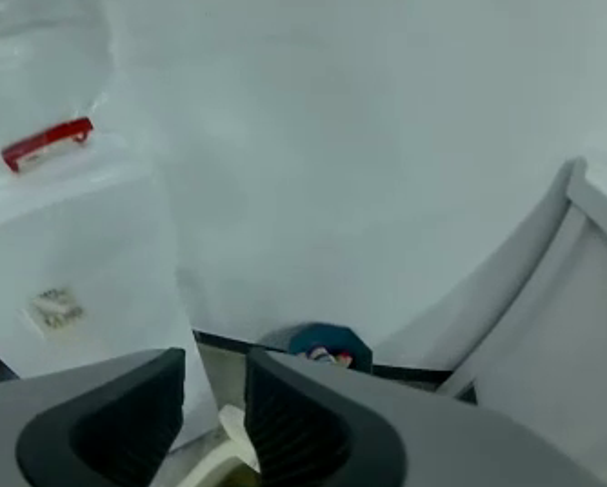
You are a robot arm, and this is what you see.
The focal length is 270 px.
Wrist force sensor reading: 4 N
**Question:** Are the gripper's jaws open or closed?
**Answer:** The gripper's jaws are open, with a gap between them.

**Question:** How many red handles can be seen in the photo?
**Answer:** One

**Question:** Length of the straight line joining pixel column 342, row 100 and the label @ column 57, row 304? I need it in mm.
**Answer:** 500 mm

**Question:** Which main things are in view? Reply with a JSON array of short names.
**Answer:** ["red handle", "white wall", "teal bin", "gripper fingers", "small label"]

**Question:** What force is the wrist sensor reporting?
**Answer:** 4 N

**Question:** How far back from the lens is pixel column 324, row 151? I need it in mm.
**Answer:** 470 mm

